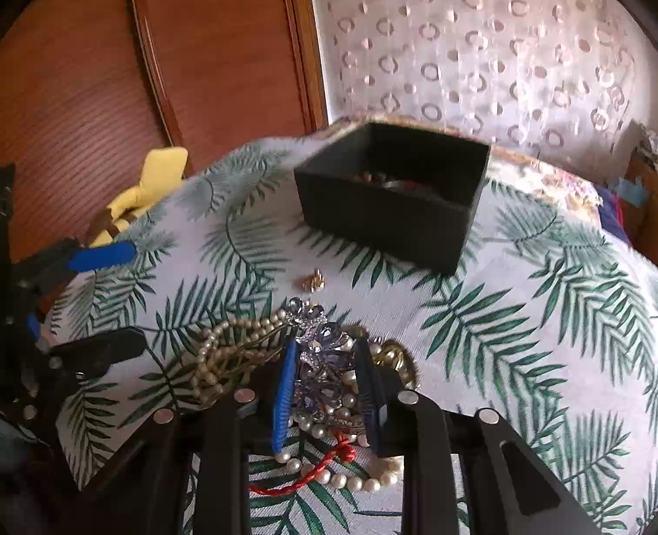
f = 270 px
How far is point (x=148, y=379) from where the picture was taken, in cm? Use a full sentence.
The distance from the camera to point (x=148, y=379) is 14.3 centimeters.
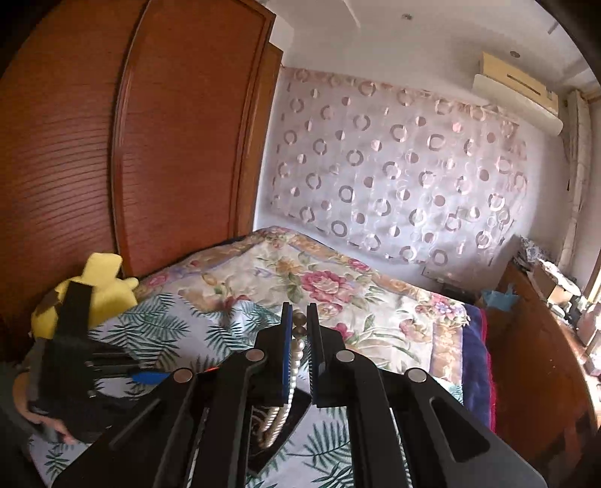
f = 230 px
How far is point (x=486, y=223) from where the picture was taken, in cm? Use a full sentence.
The distance from the camera to point (x=486, y=223) is 141.0 centimeters.
